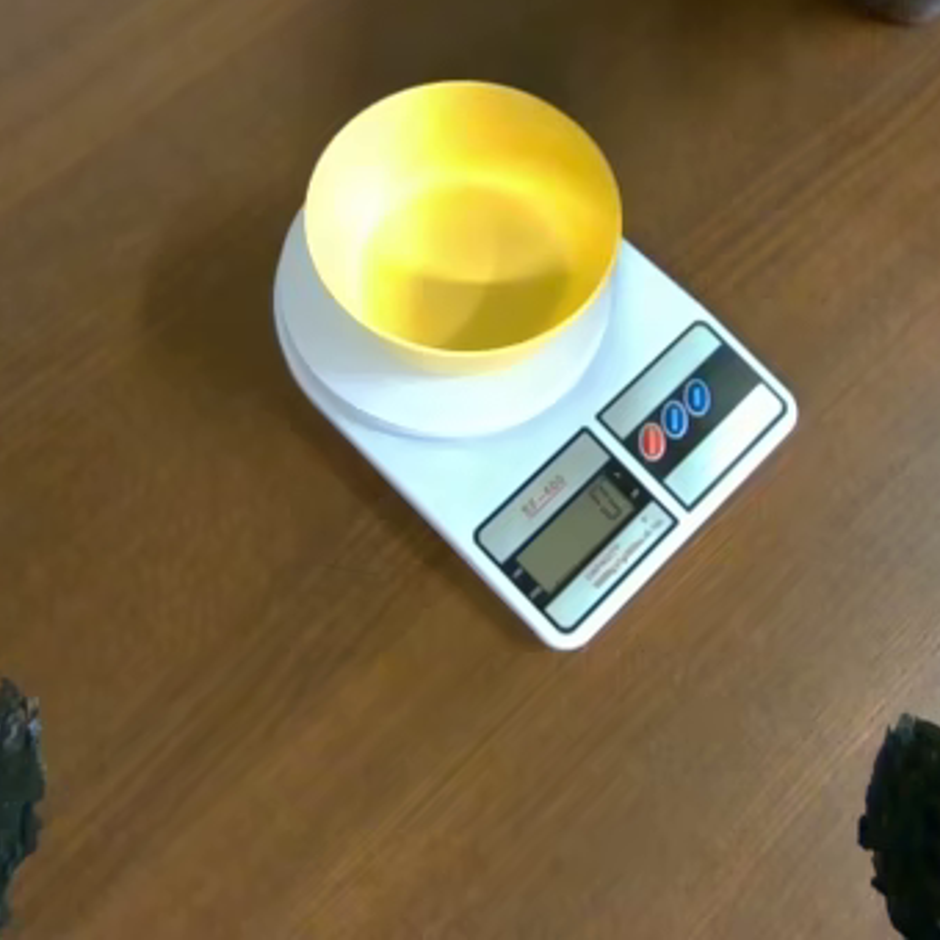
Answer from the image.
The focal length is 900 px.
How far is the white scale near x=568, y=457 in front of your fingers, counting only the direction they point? 263 millimetres
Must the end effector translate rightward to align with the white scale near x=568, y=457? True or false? True
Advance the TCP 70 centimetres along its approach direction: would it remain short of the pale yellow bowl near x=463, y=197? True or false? False
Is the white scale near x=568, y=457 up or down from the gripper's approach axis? Down
